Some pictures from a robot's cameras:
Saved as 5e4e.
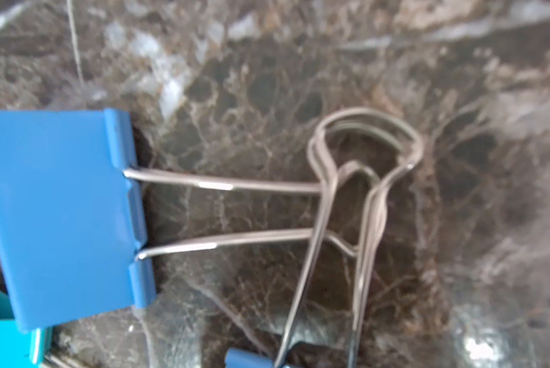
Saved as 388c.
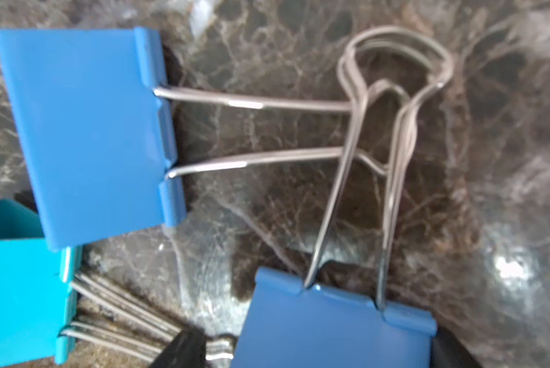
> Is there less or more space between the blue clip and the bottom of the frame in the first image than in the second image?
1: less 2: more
1
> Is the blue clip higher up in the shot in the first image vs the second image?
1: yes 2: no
2
